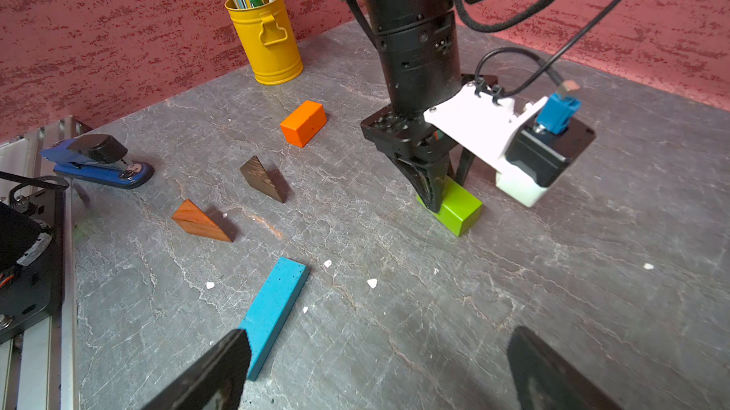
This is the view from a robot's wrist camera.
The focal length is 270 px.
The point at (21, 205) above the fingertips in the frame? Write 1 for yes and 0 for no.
1.
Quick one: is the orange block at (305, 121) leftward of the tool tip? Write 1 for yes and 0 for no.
1
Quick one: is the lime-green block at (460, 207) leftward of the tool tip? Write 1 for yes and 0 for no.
0
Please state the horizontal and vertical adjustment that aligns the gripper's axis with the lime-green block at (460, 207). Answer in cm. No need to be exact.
Move 8 centimeters to the right and 4 centimeters down.
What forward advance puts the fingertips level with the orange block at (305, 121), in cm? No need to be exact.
Around 31 centimeters to go.
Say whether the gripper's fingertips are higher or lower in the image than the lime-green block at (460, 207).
In the image, the gripper's fingertips appear lower than the lime-green block at (460, 207).
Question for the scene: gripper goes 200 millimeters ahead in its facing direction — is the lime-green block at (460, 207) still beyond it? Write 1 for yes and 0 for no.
0
